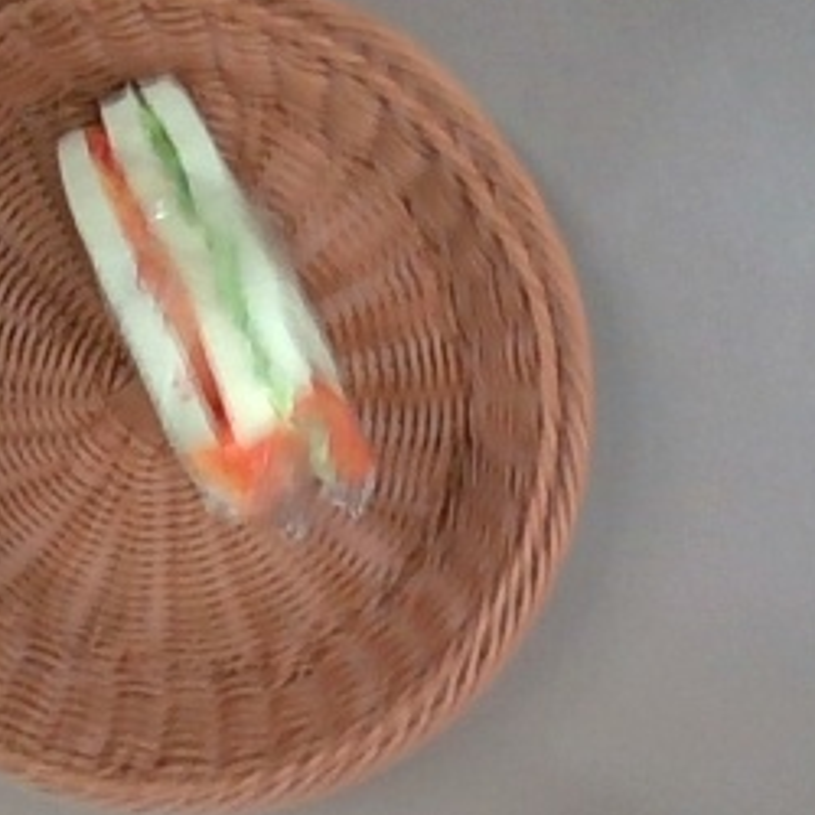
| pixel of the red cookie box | Not in frame. |
